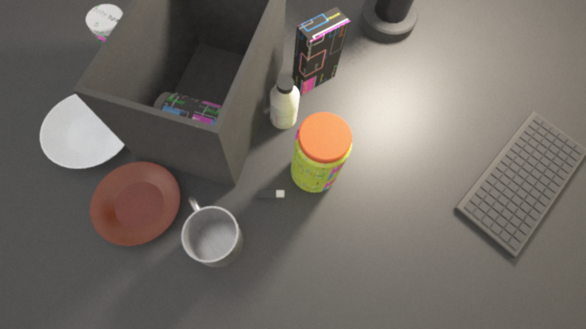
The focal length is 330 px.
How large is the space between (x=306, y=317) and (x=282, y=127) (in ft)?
1.15

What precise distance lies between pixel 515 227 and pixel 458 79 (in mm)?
337

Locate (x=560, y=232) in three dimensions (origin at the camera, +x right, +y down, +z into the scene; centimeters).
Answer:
(50.4, 12.8, 63.0)

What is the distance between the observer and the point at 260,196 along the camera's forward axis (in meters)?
0.61

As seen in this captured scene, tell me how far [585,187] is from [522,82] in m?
0.26

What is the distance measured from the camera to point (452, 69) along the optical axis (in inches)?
29.89

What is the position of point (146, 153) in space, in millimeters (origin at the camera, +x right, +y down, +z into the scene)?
(-261, -19, 597)

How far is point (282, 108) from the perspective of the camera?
606 millimetres

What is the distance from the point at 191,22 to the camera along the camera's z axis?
0.68m

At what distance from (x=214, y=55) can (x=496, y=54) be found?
65.2cm

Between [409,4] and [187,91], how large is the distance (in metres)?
0.51

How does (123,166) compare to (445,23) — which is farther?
(445,23)

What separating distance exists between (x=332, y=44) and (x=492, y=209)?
1.402ft

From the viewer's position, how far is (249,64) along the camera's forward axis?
1.554 feet

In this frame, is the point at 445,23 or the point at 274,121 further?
the point at 445,23

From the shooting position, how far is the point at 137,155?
627mm

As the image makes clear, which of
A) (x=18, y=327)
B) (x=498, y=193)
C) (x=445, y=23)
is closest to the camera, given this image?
(x=18, y=327)

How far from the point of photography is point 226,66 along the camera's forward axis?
2.371 feet

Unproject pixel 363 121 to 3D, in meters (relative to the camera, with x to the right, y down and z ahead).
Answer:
(0.148, -0.089, 0.695)

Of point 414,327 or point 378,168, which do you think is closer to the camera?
point 414,327

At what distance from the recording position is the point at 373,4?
0.77 m

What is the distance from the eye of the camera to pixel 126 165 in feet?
1.99

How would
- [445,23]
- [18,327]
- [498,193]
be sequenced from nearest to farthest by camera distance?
[18,327] < [498,193] < [445,23]
